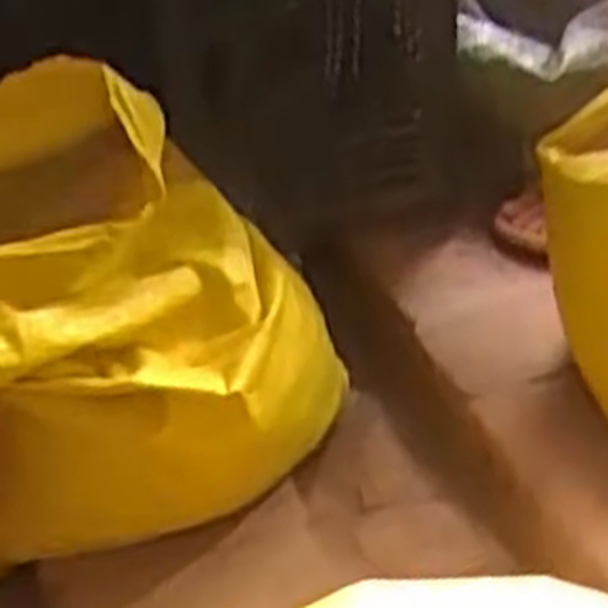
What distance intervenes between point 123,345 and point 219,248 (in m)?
0.12

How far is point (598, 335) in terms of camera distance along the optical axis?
3.530 ft

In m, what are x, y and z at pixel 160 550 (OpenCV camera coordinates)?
(-0.111, 0.192, 1.028)

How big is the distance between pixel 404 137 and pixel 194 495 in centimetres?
51.4

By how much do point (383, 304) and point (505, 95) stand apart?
271 mm

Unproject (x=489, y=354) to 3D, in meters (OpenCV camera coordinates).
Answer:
(0.178, 0.049, 1.237)

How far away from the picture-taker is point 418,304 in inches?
51.28

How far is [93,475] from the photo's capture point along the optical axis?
973mm

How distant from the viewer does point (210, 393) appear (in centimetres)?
92.3

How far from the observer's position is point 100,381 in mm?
925

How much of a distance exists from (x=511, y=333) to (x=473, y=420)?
222 mm

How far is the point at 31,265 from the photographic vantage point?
932 mm

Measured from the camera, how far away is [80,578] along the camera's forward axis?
1046mm

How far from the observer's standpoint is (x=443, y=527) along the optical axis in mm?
1144

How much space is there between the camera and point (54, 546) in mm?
1025

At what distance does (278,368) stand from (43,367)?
16.3 centimetres

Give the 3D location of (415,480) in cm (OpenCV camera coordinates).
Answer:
(10.0, 16.0, 116.7)

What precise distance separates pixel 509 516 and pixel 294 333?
0.25m
